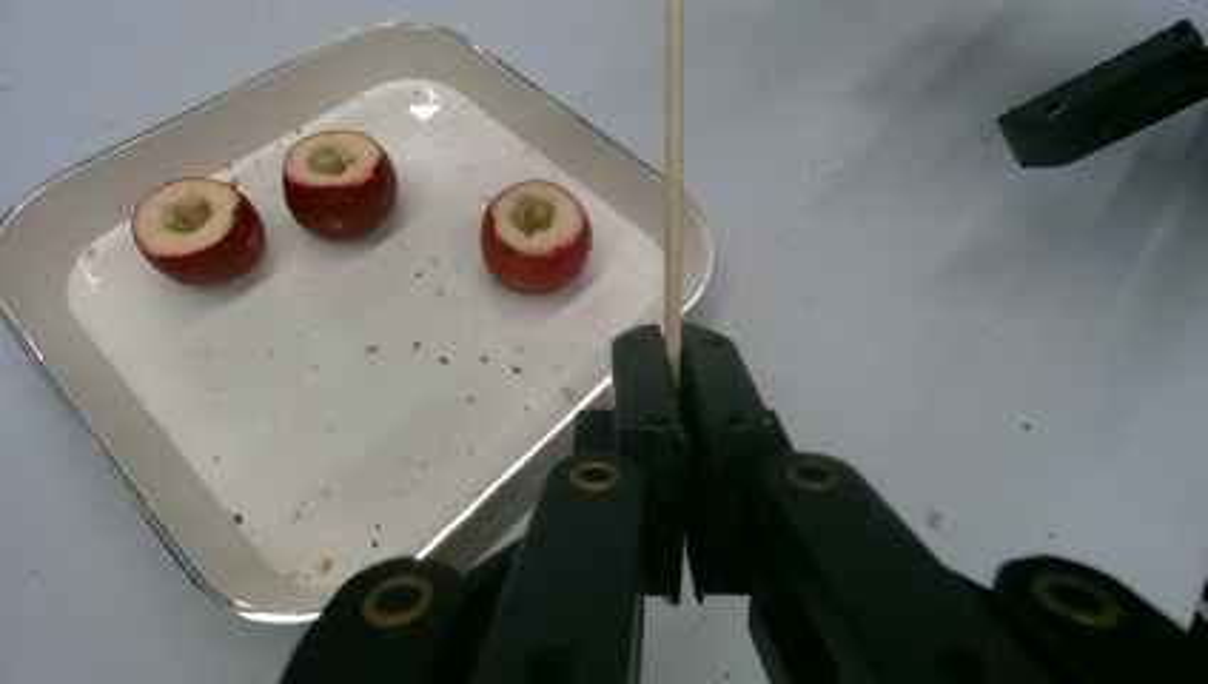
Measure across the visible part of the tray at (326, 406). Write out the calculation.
Real size ≈ 15.1 cm
Edge pixels: (117, 472), (592, 128)
Apparent size = √((592 - 117)² + (472 - 128)²) = 586 px
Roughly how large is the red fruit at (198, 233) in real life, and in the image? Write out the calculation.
Real size ≈ 2.9 cm
Edge pixels: (198, 178), (198, 283)
Apparent size = 283 - 178 = 105 px
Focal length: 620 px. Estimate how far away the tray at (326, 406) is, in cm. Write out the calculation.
Distance from the camera = focal length · real size / apparent size = 620 · 15.1 / 586 = 16.0 cm
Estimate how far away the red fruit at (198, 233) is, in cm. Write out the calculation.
Distance from the camera = focal length · real size / apparent size = 620 · 2.9 / 105 = 17.1 cm
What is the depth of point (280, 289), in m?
0.174
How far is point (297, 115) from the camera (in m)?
0.204
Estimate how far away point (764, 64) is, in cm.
24.2
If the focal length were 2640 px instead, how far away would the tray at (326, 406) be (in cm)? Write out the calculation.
Distance from the camera = focal length · real size / apparent size = 2640 · 15.1 / 586 = 68.0 cm
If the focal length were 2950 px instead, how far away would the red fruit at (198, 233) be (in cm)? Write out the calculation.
Distance from the camera = focal length · real size / apparent size = 2950 · 2.9 / 105 = 81.5 cm
